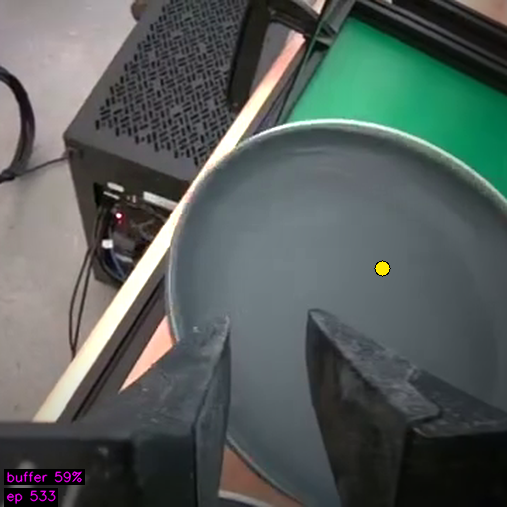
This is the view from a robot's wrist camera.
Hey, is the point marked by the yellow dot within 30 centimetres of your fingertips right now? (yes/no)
yes
